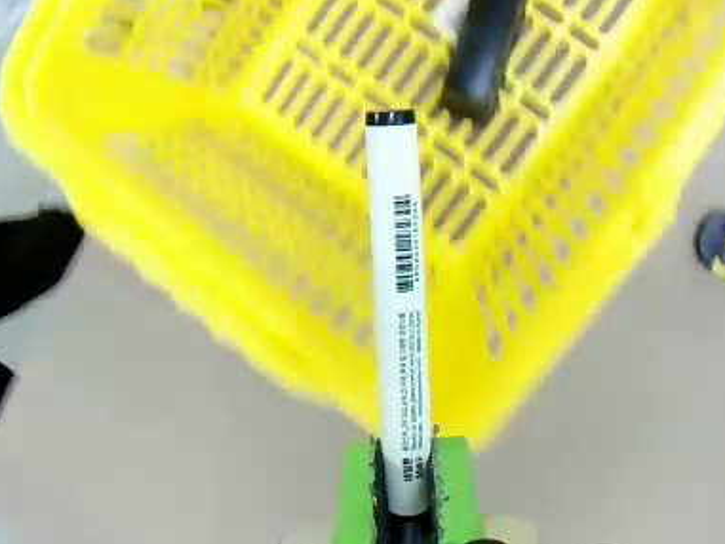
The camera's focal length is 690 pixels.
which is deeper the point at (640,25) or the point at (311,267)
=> point at (640,25)
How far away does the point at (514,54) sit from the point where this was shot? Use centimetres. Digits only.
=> 40.3
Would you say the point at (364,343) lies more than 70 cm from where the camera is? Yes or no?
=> No
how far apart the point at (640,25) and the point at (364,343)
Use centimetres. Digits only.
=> 26.7
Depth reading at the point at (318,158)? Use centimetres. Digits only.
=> 43.9
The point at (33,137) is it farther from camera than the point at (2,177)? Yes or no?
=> No
